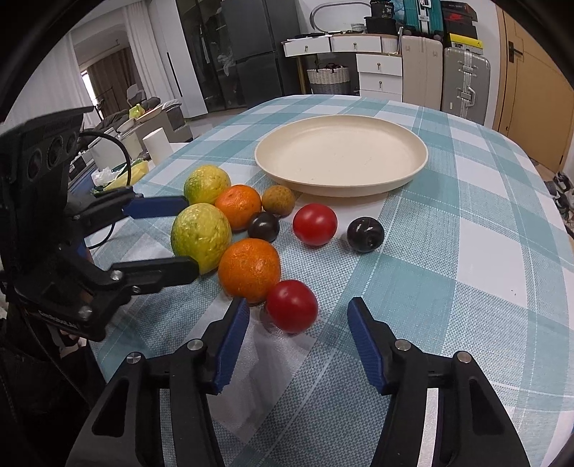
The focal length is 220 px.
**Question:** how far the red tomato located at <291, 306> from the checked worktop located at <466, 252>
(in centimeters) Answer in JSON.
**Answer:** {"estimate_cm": 15.0}

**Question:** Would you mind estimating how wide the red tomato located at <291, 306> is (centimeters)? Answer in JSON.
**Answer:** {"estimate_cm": 2.7}

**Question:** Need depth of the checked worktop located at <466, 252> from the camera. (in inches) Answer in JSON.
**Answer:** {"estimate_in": 5.7}

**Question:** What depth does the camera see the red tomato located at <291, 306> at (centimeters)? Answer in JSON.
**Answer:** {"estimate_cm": 11.4}

